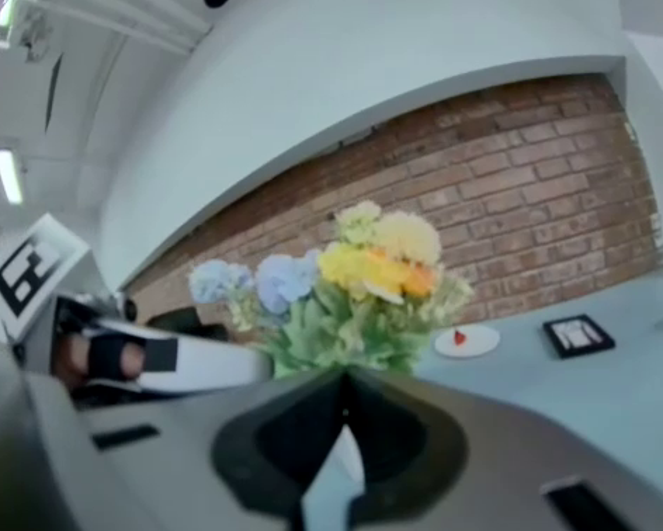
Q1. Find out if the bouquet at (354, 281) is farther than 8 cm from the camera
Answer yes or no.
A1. Yes.

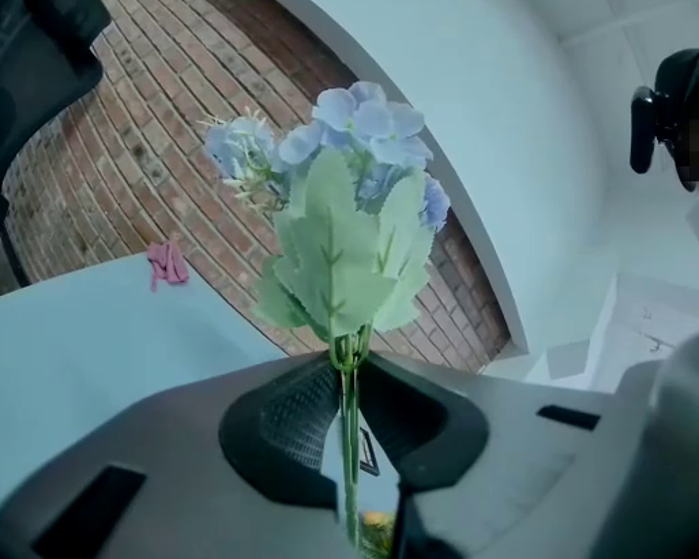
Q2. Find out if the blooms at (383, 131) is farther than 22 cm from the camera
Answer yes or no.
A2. No.

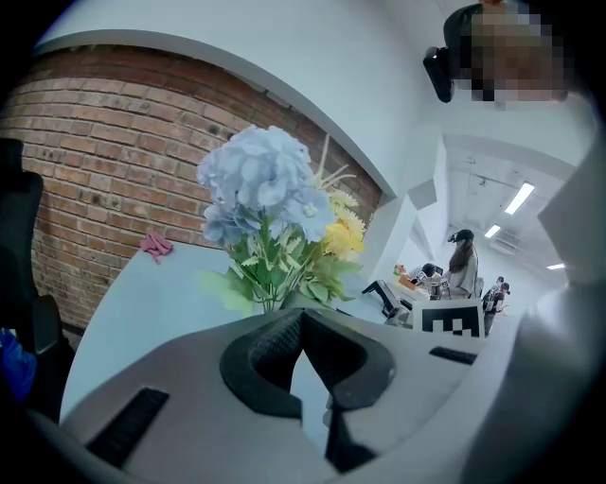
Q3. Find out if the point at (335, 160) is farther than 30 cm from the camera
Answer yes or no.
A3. Yes.

